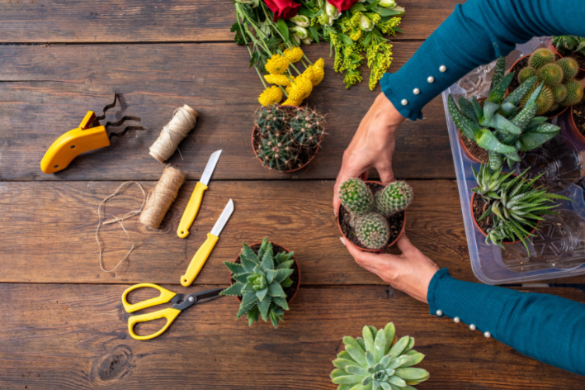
**Question:** Bigger in real life: the twine spool at (162, 197) or the yellow handled knife at (206, 246)?
**Answer:** the yellow handled knife

**Question:** farther from camera: the echeveria rosette at (261, 282) or the yellow handled scissors at (166, 312)?
**Answer:** the yellow handled scissors

**Question:** From this photo, how wide is the yellow handled knife at (206, 246)? Use inches.
**Answer:** approximately 0.7 inches

